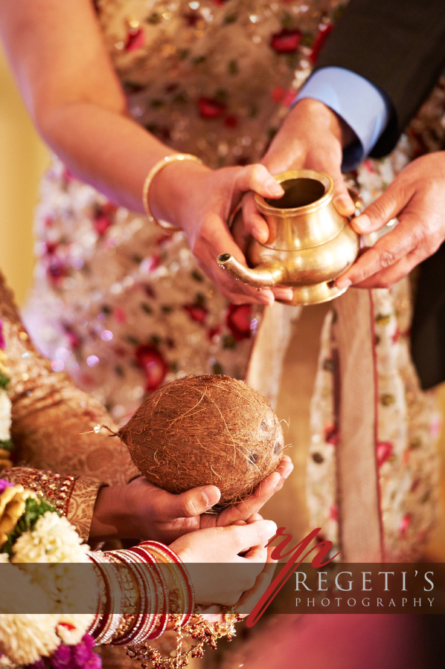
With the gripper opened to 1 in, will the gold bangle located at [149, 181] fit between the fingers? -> No.
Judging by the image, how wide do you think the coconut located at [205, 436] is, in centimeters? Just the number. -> 10.9
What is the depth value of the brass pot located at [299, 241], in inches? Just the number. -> 27.2
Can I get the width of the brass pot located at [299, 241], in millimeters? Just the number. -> 100
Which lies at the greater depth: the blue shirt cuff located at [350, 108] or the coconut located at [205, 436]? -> blue shirt cuff
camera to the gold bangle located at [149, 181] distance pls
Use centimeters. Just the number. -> 85.1
